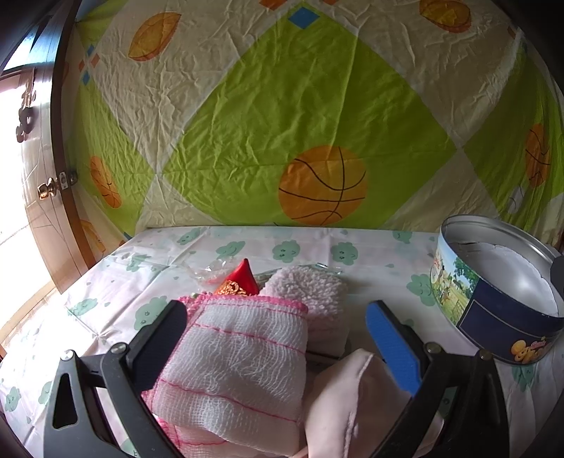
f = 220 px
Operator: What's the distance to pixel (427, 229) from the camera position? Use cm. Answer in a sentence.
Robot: The distance from the camera to pixel (427, 229) is 34.7 cm.
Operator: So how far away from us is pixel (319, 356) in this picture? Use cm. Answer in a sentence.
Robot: In camera coordinates, pixel (319, 356) has a depth of 16.0 cm.
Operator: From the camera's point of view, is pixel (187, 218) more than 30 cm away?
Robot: yep
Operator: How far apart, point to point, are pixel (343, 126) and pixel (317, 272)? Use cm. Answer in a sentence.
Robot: The direct distance between pixel (343, 126) and pixel (317, 272) works out to 22.0 cm.
